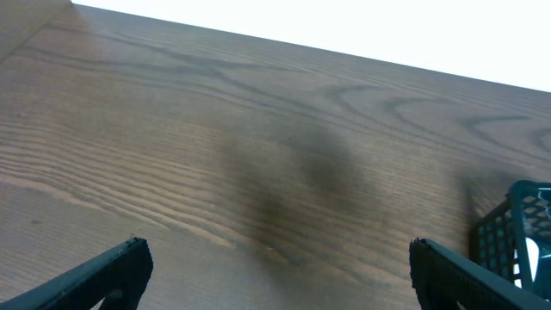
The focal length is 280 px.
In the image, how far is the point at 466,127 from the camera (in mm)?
398

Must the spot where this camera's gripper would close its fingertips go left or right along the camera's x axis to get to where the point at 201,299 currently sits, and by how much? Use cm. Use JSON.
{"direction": "left", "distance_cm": 7.4}

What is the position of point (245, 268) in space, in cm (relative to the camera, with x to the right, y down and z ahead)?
(-3.4, 11.6, 28.8)

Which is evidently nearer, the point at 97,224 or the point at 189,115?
the point at 97,224

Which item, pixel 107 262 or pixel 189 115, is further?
pixel 189 115

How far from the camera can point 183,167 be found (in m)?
0.35

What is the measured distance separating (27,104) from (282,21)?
1.294 ft

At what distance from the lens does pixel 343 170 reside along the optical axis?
1.158ft

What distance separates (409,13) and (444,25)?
53 mm

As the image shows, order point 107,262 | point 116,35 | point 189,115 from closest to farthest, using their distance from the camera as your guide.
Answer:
point 107,262
point 189,115
point 116,35

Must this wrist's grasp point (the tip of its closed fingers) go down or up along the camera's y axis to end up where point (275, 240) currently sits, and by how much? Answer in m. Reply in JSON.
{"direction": "down", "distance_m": 0.059}

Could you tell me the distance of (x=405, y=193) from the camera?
1.112 feet

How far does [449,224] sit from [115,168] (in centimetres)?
40.5

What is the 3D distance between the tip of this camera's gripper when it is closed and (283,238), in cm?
21.8

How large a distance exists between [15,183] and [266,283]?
31.9 cm

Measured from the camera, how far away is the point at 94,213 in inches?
12.28

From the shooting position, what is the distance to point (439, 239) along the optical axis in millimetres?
310

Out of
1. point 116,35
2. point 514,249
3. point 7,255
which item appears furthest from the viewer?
point 116,35

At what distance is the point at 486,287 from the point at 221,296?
0.26m

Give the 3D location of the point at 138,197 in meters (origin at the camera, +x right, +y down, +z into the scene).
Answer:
(-0.163, 0.049, 0.324)

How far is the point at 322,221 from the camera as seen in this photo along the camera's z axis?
1.040ft

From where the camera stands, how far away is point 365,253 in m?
0.30

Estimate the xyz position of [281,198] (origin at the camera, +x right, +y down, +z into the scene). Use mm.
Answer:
(4, 51, 331)

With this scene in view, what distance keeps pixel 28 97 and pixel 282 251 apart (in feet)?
1.39

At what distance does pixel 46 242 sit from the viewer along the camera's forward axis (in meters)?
0.29

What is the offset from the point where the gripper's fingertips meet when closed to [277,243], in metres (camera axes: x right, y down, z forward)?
(0.000, 0.061, 0.208)

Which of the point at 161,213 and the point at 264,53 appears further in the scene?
the point at 264,53
